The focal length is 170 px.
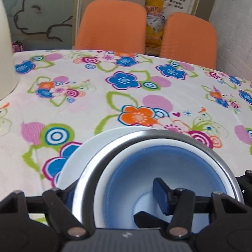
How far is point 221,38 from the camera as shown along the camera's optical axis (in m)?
1.031

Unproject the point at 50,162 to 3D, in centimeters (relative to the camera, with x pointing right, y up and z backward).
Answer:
(-10.3, -4.8, -21.6)

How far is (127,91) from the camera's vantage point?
36.0cm

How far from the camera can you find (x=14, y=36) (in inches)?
46.81

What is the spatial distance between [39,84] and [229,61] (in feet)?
3.793

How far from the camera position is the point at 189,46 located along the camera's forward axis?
35.48 inches

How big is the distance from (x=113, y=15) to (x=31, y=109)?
2.490 feet

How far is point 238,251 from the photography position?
3.9cm

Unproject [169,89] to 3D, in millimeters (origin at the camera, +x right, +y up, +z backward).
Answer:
(101, 86, -396)

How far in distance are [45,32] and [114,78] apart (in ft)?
4.272

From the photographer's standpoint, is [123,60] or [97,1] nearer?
[123,60]

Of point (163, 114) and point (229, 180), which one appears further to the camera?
point (163, 114)

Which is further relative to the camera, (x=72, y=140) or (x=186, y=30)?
(x=186, y=30)

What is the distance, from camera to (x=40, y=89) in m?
0.327

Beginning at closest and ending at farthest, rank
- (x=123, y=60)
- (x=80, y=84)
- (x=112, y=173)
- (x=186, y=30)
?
1. (x=112, y=173)
2. (x=80, y=84)
3. (x=123, y=60)
4. (x=186, y=30)

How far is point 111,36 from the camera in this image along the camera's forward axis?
2.748ft

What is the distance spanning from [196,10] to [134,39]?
2.671ft

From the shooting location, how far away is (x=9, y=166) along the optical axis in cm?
19.8

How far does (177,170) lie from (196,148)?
25mm

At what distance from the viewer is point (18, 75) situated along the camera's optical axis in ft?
1.183

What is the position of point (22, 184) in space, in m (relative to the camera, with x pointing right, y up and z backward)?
(-0.134, -0.073, -0.185)

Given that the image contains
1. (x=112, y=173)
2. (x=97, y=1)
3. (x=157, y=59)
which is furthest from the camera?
(x=97, y=1)

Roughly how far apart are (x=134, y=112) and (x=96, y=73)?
0.518 feet
